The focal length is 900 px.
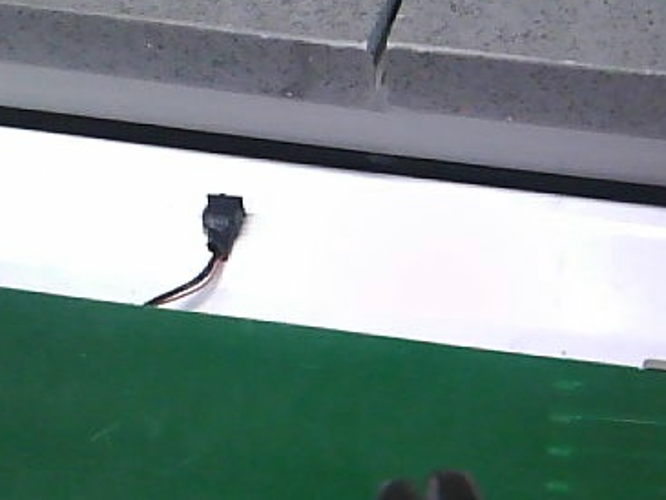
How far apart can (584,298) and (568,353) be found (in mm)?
39

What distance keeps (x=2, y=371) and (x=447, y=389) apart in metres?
0.18

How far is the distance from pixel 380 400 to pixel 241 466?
0.06 metres

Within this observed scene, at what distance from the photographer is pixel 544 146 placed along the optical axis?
0.51m

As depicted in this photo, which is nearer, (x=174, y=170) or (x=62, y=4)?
(x=62, y=4)

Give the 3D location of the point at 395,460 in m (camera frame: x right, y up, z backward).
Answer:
(0.023, -0.079, -0.333)

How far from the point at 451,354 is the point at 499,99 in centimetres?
17.3

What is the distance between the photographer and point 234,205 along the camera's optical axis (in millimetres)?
516

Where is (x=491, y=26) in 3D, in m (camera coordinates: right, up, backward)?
(0.085, 0.118, -0.481)

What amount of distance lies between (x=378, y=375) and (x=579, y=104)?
0.653 ft

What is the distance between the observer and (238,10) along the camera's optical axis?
1.653ft

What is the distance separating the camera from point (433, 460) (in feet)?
1.09

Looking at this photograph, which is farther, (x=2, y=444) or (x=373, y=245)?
(x=373, y=245)

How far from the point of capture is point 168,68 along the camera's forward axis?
52.0cm

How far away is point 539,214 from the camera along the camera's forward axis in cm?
51.5

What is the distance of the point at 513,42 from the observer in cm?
46.9

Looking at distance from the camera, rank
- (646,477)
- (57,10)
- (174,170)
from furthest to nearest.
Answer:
(174,170) → (57,10) → (646,477)

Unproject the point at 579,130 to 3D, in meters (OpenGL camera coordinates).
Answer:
(0.132, 0.064, -0.479)

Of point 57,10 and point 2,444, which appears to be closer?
point 2,444

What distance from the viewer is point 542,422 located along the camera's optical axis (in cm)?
33.9

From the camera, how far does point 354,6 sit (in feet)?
1.64

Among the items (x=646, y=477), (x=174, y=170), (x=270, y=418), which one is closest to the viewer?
(x=646, y=477)

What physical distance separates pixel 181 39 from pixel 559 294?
0.24 meters
